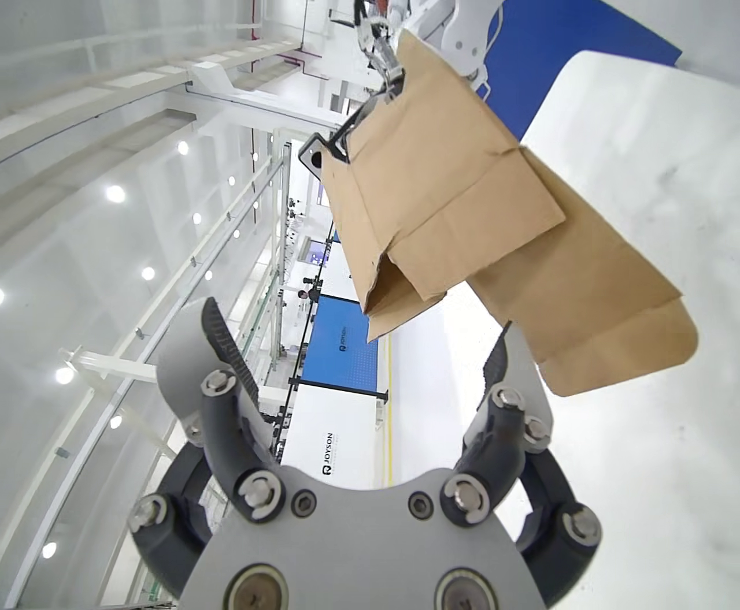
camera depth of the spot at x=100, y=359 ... 3.1 m
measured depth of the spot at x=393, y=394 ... 3.1 m
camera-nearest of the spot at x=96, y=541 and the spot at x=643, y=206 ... the spot at x=643, y=206
